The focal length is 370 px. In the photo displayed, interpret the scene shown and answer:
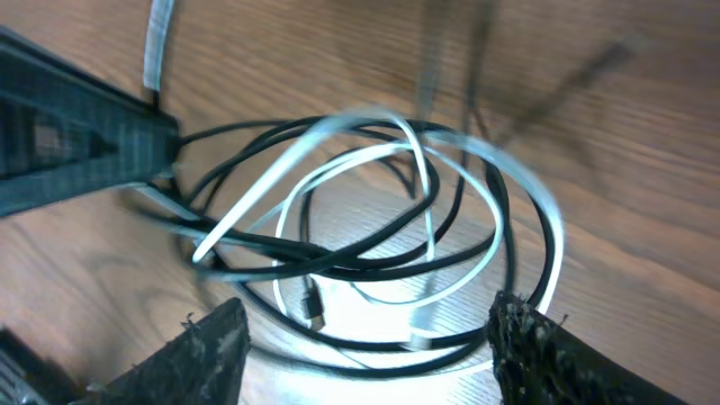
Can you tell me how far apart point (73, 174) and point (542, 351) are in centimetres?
12.2

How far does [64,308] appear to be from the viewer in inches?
18.15

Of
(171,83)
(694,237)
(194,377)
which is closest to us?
(194,377)

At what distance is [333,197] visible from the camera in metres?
0.314

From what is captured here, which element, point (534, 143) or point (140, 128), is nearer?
point (140, 128)

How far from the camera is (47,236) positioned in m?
0.468

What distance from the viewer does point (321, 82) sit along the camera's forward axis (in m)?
0.315

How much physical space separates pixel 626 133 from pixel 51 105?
291mm

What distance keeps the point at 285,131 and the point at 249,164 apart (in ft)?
0.163

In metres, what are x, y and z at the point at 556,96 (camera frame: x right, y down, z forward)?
(0.137, -0.072, 0.249)

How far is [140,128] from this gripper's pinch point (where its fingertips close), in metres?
0.083

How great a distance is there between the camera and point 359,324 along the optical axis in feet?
1.013

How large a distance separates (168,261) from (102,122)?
33.1 centimetres

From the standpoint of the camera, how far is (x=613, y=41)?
0.773 feet

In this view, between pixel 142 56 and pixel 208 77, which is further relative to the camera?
pixel 142 56

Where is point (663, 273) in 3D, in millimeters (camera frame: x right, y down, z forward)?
(195, 46, 229)

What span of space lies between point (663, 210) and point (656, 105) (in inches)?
2.64

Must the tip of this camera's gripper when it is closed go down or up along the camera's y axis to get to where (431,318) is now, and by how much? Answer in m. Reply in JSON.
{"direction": "down", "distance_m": 0.058}

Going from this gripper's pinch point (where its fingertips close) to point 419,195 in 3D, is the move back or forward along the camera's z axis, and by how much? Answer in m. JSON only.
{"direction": "forward", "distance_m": 0.192}

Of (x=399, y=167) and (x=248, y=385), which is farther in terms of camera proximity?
(x=248, y=385)

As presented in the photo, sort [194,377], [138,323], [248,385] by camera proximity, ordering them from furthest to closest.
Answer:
[138,323] > [248,385] > [194,377]

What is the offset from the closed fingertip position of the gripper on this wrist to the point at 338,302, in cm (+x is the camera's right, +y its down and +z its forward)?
(-1.6, 5.3, 22.1)

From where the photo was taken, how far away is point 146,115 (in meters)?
0.109

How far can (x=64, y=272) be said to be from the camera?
45.8 centimetres

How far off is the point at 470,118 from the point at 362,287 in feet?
0.524

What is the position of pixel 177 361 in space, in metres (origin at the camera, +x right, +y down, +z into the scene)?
(-0.032, 0.029, 0.065)

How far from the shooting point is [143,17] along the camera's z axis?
392mm
